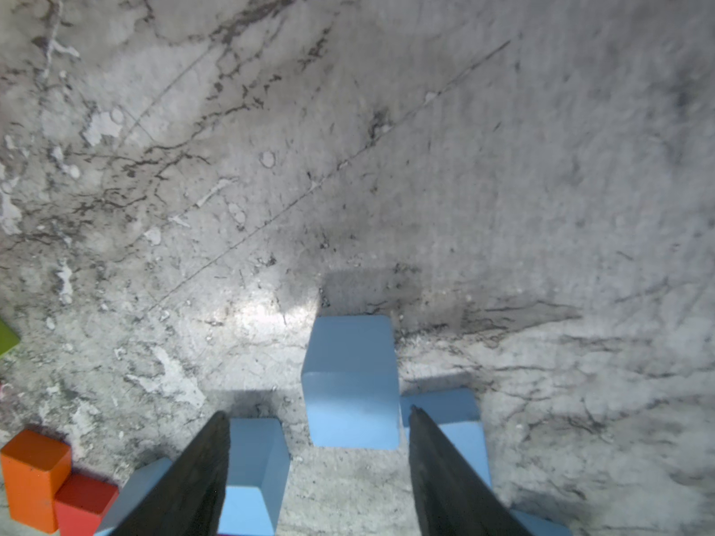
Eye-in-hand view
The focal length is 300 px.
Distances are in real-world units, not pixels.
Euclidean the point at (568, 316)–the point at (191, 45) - 15 centimetres.
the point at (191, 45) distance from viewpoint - 9 centimetres.
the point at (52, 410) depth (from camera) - 15 centimetres.
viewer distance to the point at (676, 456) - 14 centimetres.
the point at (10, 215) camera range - 11 centimetres.
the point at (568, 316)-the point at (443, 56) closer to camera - The point at (443, 56).
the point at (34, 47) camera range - 8 centimetres.
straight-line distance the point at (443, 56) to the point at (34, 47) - 13 centimetres.
